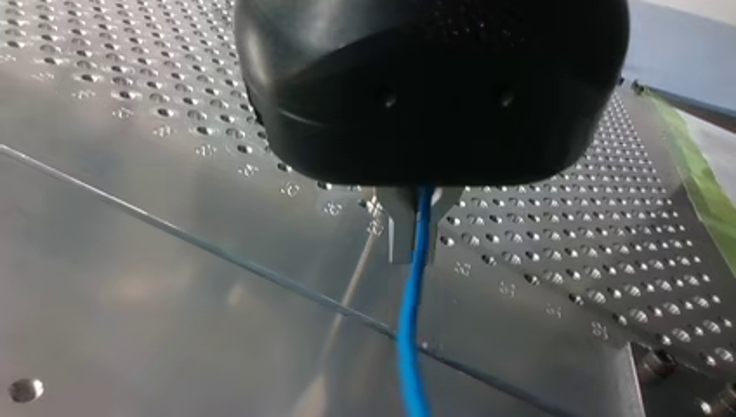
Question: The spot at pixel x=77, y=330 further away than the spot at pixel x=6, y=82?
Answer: No.

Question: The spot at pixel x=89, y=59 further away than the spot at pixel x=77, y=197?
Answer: Yes.

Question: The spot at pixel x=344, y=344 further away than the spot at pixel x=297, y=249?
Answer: No.

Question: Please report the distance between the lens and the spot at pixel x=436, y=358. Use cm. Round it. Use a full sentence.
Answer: The z-distance from the camera to the spot at pixel x=436, y=358 is 17 centimeters.

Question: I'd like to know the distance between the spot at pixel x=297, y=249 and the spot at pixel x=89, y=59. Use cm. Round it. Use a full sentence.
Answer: distance from the spot at pixel x=297, y=249 to the spot at pixel x=89, y=59 is roughly 16 centimeters

